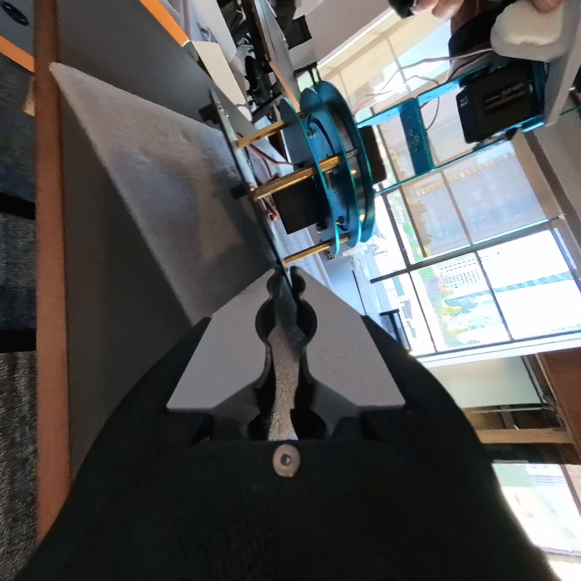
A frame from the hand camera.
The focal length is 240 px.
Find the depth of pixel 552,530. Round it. 257 centimetres
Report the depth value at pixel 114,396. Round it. 11 centimetres
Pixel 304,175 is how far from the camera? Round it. 14 centimetres
